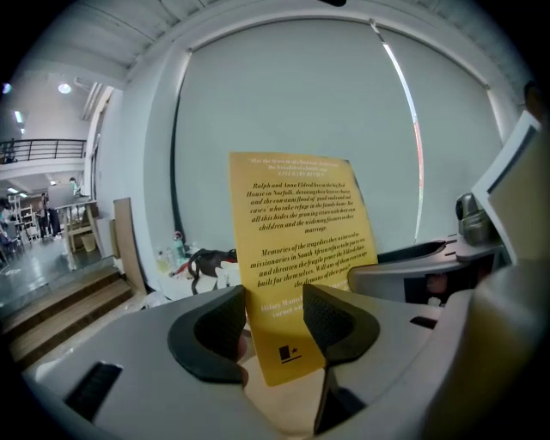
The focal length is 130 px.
For the point at (205, 242) versus the point at (289, 236), closer to the camera is the point at (289, 236).
The range from the camera to the cover at (300, 232) is 11.2 cm.
The point at (308, 251) has a depth from the camera of 11.1 cm.
Comparing the point at (291, 147) with the point at (356, 285), the object at greater depth is the point at (291, 147).
The distance separating the cover at (300, 232) and the point at (254, 231) is roughly 3.9 cm.
Relative to the camera, the point at (386, 235) sits at a depth of 58.4 cm.
